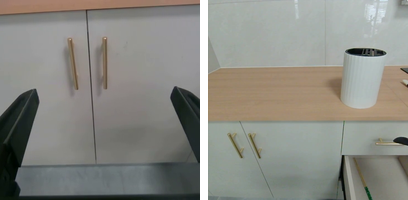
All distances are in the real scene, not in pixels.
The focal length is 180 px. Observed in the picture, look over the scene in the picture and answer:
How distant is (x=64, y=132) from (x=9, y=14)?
1.250 ft

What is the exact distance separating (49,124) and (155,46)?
38.4 cm

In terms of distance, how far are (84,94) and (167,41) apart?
0.239 m

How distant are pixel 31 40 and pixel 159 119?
429 millimetres

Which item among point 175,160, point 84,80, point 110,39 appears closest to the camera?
point 110,39

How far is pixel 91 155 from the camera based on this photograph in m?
0.710

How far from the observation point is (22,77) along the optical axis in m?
0.445

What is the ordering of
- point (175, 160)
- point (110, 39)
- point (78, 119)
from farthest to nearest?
point (175, 160) > point (78, 119) > point (110, 39)

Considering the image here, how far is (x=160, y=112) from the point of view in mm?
558

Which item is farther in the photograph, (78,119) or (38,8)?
(78,119)

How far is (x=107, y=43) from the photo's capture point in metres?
0.397

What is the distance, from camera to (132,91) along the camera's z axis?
1.623 feet

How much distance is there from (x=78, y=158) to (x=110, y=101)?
0.325 m

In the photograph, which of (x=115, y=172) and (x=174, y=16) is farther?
(x=115, y=172)

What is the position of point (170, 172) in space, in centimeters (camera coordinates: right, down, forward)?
(32.0, 33.0, 84.2)

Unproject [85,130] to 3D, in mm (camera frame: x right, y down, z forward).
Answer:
(-51, 102, 600)

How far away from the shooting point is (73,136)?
0.621 metres

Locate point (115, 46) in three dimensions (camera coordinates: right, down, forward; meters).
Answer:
(0.033, -0.118, 0.403)

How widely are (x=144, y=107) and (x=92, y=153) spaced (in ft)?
0.949

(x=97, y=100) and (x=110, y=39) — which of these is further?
(x=97, y=100)

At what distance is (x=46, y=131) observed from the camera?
59.4 cm

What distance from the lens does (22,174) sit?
0.826 metres

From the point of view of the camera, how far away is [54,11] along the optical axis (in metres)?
0.340
